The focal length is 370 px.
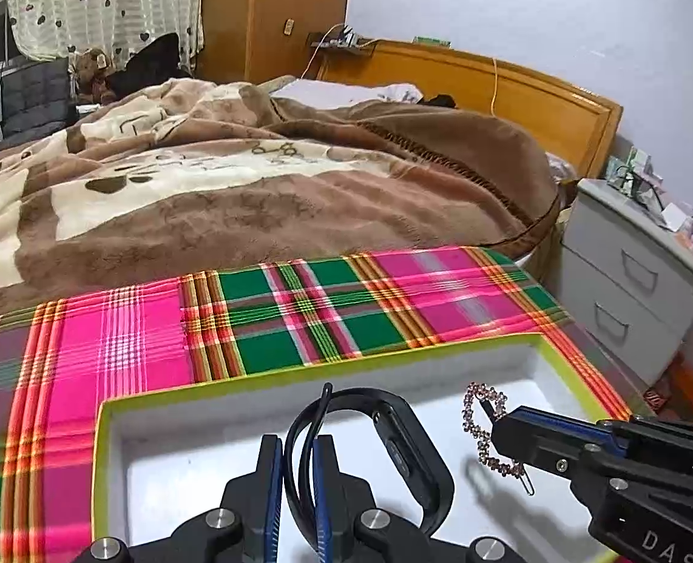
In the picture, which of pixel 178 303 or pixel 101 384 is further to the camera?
pixel 178 303

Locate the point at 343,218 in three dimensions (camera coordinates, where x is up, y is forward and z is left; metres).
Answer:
(0.096, 0.558, 0.003)

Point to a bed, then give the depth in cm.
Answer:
(213,192), 55.9 cm

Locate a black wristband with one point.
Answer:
(417, 441)

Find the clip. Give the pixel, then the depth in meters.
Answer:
(483, 428), 0.181 meters

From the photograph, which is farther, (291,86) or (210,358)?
(291,86)

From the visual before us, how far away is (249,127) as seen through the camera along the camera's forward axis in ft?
3.04

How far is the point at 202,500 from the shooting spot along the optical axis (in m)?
0.14

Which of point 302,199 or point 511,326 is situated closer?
point 511,326

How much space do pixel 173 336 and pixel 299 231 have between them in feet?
1.01

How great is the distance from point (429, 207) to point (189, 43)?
7.166 ft

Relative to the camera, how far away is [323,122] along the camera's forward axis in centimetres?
96.3

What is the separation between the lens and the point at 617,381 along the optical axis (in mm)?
271

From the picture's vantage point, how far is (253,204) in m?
0.56

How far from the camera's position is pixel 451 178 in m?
0.75

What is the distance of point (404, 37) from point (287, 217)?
1.45 m

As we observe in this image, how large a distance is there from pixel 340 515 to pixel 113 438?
0.431 ft

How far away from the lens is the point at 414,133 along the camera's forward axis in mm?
869

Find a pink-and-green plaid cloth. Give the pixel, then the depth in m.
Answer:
[135, 343], 0.216 m

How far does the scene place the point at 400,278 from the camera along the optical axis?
33.1 centimetres

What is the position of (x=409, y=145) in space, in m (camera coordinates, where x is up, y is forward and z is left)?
(0.338, 0.871, -0.159)
